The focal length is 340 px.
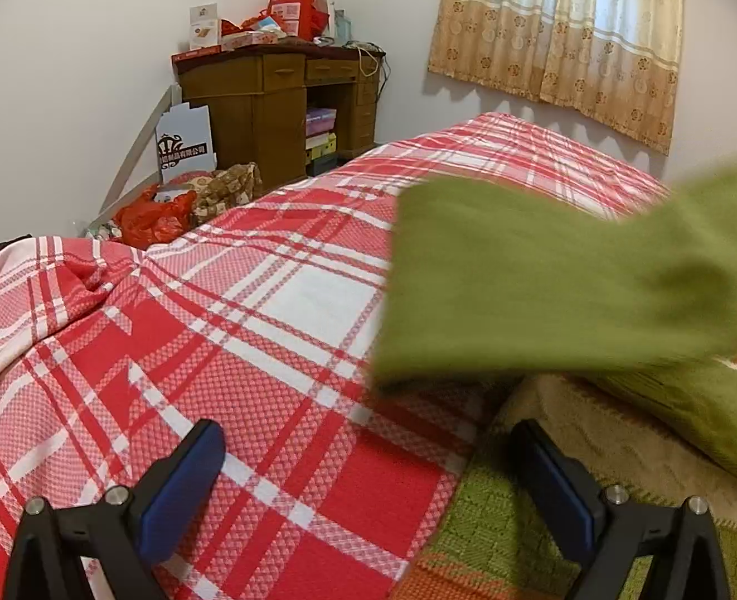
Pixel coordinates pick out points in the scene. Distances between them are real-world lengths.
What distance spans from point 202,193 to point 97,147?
566 millimetres

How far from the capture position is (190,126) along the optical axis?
4.087 ft

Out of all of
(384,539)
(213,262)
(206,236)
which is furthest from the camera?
(206,236)

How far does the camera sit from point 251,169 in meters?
1.241

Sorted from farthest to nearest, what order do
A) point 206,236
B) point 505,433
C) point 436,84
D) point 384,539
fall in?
point 436,84 → point 206,236 → point 505,433 → point 384,539

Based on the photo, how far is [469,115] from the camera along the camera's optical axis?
1.801 meters

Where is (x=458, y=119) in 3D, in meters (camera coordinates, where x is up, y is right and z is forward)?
(1.115, 0.551, 1.846)

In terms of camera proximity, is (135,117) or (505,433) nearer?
(505,433)

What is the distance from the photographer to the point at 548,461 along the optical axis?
0.078 metres

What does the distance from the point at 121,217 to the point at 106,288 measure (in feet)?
4.556

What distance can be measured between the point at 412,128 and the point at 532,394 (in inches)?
87.45

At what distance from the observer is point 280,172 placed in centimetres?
144.3

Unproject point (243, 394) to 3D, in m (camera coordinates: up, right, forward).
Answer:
(-0.034, -0.045, 0.115)

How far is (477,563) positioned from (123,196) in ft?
5.560

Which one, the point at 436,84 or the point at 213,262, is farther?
the point at 436,84

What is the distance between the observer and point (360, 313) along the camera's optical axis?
15.1 centimetres

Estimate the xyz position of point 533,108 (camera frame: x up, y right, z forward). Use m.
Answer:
(1.126, 0.952, 1.590)

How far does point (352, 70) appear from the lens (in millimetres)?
1571

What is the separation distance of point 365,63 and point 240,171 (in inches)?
41.32

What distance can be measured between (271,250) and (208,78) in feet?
4.893

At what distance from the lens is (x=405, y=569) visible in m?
0.075

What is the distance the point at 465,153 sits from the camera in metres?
0.422

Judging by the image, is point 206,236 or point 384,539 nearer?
point 384,539
